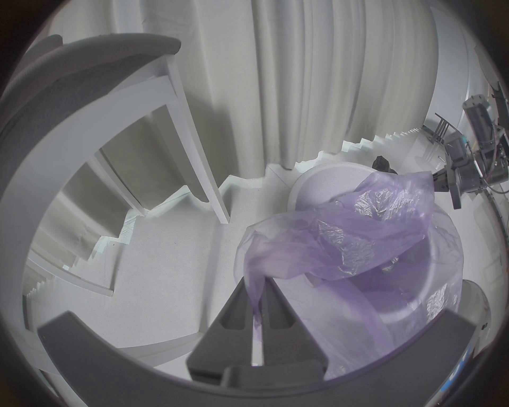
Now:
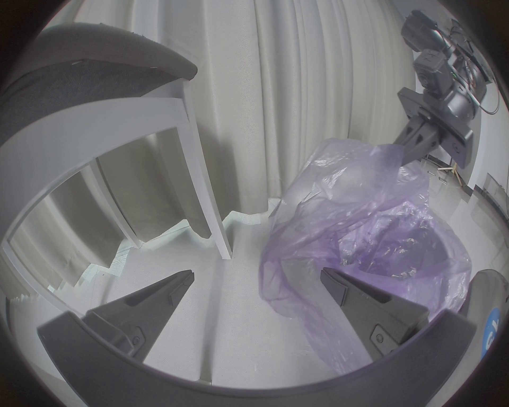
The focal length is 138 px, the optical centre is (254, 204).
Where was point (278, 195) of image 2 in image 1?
[277, 161]
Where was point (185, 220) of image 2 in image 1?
[186, 186]
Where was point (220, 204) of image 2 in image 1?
[216, 172]
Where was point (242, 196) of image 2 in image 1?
[240, 161]
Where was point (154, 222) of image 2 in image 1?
[156, 191]
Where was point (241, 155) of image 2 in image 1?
[237, 122]
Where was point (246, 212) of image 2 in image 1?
[243, 177]
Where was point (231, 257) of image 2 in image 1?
[229, 222]
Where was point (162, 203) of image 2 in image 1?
[162, 172]
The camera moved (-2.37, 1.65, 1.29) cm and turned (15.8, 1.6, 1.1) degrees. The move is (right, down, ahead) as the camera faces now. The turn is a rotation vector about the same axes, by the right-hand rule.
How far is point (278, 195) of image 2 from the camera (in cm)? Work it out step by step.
Match in image 1: (277, 161)
Lens distortion: small
Without the rotation = (277, 161) rotated by (-15.8, -1.6, -1.1) degrees = (272, 200)
Disparity in x = 272 - 278 = -6 px, too small to triangulate
Estimated depth ≈ 58.2 cm
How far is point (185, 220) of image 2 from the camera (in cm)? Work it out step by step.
Match in image 1: (186, 186)
Lens distortion: small
Without the rotation = (186, 186) rotated by (-15.8, -1.6, -1.1) degrees = (181, 226)
Disparity in y = 226 - 220 = 6 px, too small to triangulate
Estimated depth ≈ 51.2 cm
